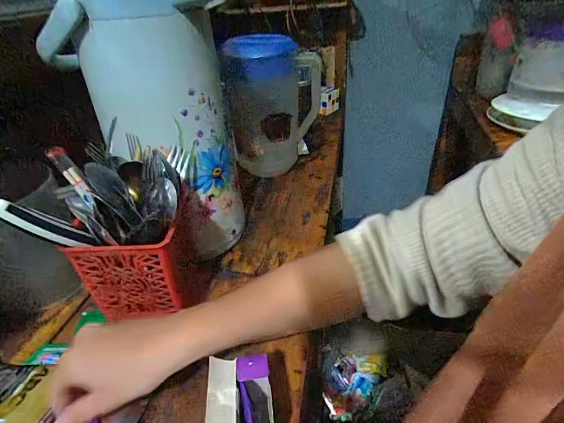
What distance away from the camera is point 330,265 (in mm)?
310

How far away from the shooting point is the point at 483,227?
0.253m

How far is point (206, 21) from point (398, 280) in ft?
1.064

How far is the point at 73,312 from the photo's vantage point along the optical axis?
0.410m

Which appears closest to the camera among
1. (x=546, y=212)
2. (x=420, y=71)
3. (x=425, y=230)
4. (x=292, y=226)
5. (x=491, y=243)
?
(x=546, y=212)

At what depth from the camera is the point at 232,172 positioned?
17.91 inches

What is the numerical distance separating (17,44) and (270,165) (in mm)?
396

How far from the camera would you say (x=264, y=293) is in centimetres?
30.0

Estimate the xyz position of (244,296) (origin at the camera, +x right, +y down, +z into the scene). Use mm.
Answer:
(-33, 75, 299)

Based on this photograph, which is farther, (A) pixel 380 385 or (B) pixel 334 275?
(A) pixel 380 385

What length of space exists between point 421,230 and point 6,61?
0.475 m

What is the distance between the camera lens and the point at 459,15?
2.973ft

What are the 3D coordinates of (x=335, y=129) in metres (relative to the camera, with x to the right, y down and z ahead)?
(0.151, -0.230, 0.952)

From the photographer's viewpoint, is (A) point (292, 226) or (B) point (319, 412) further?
(B) point (319, 412)

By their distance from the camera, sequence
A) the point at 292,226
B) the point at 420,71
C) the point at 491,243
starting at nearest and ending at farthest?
1. the point at 491,243
2. the point at 292,226
3. the point at 420,71

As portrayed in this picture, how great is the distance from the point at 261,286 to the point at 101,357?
139mm

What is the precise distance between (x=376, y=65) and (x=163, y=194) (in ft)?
2.991

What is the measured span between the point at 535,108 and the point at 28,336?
2.881 ft

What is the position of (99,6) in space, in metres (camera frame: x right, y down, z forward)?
(-0.158, -0.177, 0.292)

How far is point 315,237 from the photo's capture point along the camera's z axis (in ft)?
1.679

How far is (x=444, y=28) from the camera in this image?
3.009ft

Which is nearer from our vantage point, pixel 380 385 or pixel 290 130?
pixel 290 130

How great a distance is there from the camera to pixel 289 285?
30.4 centimetres
